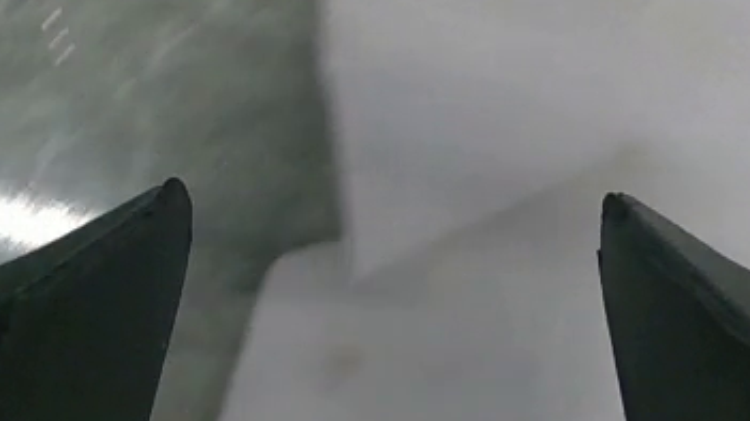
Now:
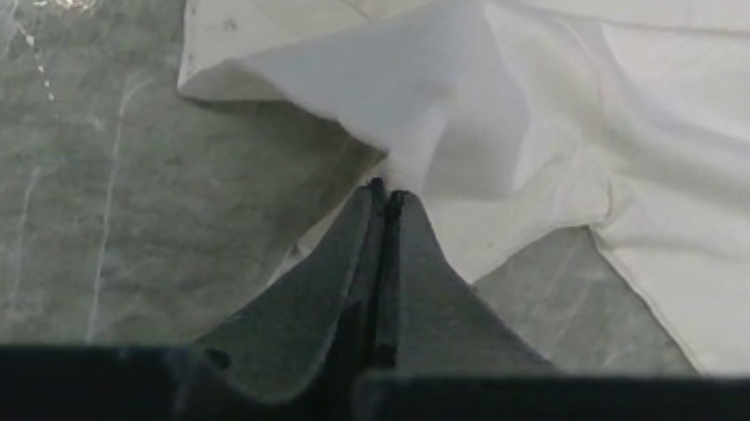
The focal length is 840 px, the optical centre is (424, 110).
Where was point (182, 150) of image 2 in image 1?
[228, 121]
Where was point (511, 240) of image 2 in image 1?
hidden
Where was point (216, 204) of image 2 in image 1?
[272, 188]
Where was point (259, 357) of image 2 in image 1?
on the gripper
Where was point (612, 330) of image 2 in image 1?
out of view
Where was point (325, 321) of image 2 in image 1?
on the gripper
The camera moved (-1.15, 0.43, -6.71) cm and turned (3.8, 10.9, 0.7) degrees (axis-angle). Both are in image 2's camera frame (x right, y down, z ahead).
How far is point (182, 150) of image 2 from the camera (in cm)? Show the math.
In image 1: (228, 121)
Lens distortion: small
Corrected for the turn = (228, 121) rotated by (-3.8, -10.9, -0.7) degrees = (49, 183)
Parallax in x = 49 - 182 = -133 px
Pixels from centre = 49 - 424 = -375 px
Depth = (focal length · move right - pixels from centre · move ahead) / parallax = (840 · (-1.15) - (-375) · (-6.71)) / (-133) = (-966 - 2516.25) / (-133) = -3482.25 / (-133) = 26.2 cm
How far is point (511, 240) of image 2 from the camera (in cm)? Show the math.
In image 1: hidden, so can't triangulate
Depth ≈ 30.1 cm
